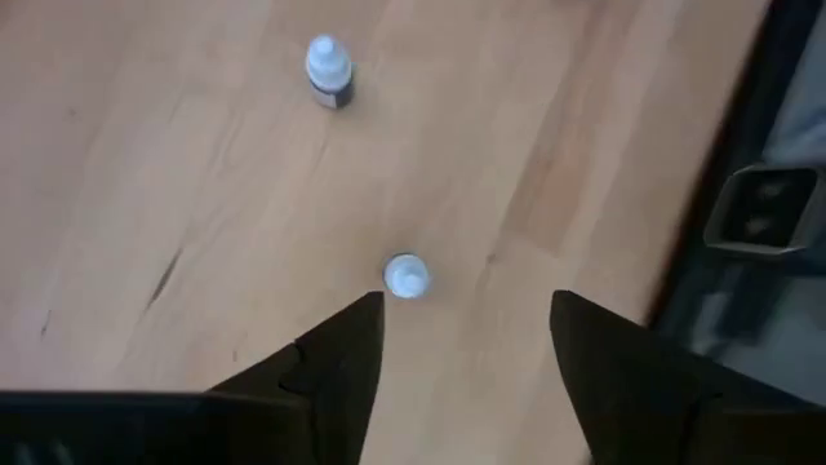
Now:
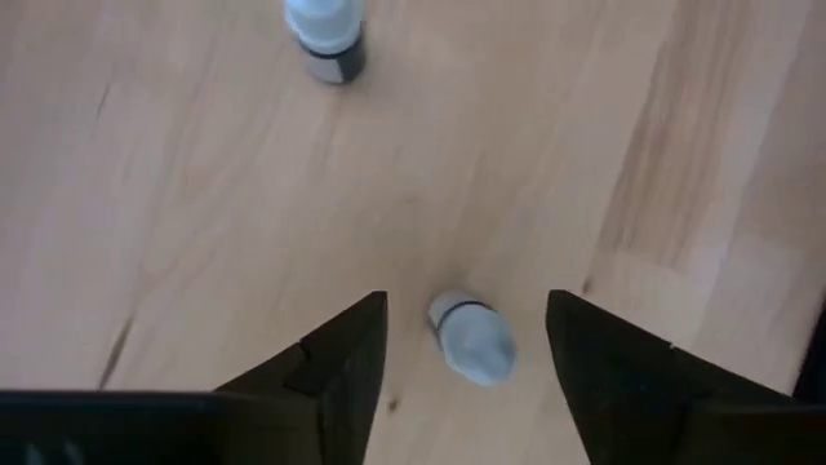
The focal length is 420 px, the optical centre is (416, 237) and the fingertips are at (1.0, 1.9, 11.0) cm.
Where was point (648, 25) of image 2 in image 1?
[543, 85]
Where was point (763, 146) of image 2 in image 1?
[617, 173]
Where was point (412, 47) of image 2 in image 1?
[386, 89]
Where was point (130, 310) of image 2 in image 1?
[181, 244]
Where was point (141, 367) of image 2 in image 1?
[182, 290]
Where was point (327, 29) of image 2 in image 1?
[330, 78]
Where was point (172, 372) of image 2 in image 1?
[203, 294]
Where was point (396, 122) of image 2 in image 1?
[371, 137]
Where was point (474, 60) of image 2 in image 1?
[427, 101]
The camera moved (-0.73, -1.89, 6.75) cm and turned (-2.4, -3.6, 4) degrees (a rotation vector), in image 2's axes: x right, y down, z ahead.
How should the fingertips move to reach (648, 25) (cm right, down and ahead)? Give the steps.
In image 1: (543, 85)
Lens distortion: small
Without the rotation = (543, 85) rotated by (2.4, 3.6, -4) degrees = (563, 52)
Parallax in x = 563 − 648 = -85 px
Pixels from centre = 563 − 416 = 147 px
Depth = (focal length × move right − pixels from centre × move ahead) / parallax = (420 × (-0.73) − 147 × 6.75) / (-85) = (-306.6 − 992.25) / (-85) = -1298.85 / (-85) = 15.3 cm
Right of the camera ≈ 8.6 cm
Down from the camera ≈ -7.8 cm
Offset = (right, down, depth) − fingertips = (8.6, -7.8, 15.3) − (1.0, 1.9, 11.0) = (7.6, -9.7, 4.3) cm
Between the fingers? no
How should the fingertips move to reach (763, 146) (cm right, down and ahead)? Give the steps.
In image 1: (617, 173)
Lens distortion: small
Without the rotation = (617, 173) rotated by (2.4, 3.6, -4) degrees = (646, 137)
Parallax in x = 646 − 763 = -117 px
Pixels from centre = 646 − 416 = 230 px
Depth = (focal length × move right − pixels from centre × move ahead) / parallax = (420 × (-0.73) − 230 × 6.75) / (-117) = (-306.6 − 1552.5) / (-117) = -1859.1 / (-117) = 15.9 cm
Right of the camera ≈ 13.3 cm
Down from the camera ≈ -3.5 cm
Offset = (right, down, depth) − fingertips = (13.3, -3.5, 15.9) − (1.0, 1.9, 11.0) = (12.3, -5.4, 4.9) cm
Between the fingers? no
